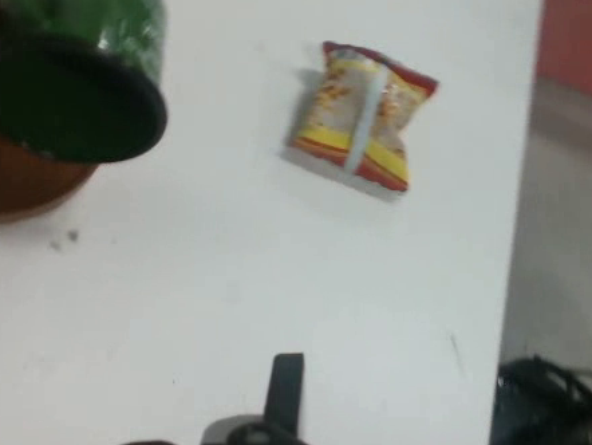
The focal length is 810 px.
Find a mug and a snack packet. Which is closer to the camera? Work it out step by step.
Mug: at (68, 79), depth ~ 42.1 cm
Snack packet: at (368, 95), depth ~ 52.8 cm
Comparison: 42.1 < 52.8
Closer: mug
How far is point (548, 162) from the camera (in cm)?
131.3
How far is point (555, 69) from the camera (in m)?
1.365
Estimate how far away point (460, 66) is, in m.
0.616
